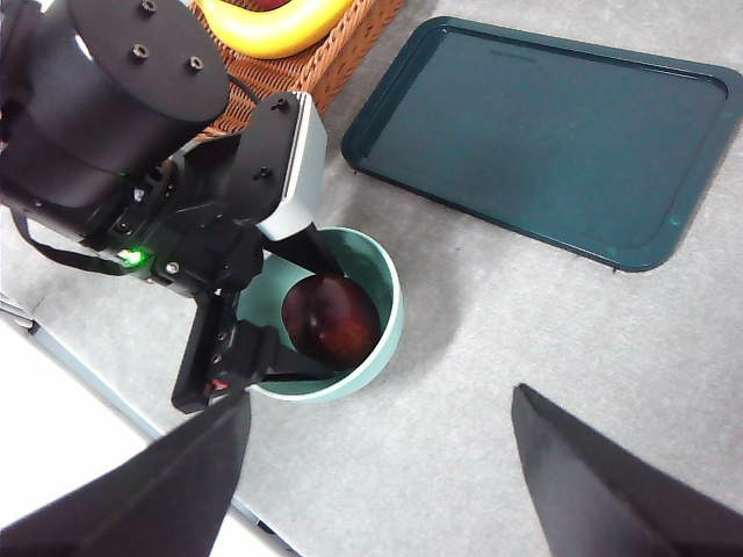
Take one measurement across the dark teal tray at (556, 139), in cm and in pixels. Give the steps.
Real span ≈ 26.8 cm
Opposite edges: (393, 64), (709, 182)
Span in the image = √((709 - 393)² + (182 - 64)²) = 337 px
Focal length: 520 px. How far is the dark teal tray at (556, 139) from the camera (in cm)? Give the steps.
Distance = focal length × real span / span in the image = 520 × 26.8 / 337 = 41.4 cm
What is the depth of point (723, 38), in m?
0.373
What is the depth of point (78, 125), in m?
0.172
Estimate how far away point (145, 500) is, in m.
0.078
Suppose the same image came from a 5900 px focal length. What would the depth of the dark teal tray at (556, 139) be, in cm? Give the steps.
Distance = focal length × real span / span in the image = 5900 × 26.8 / 337 = 469.2 cm
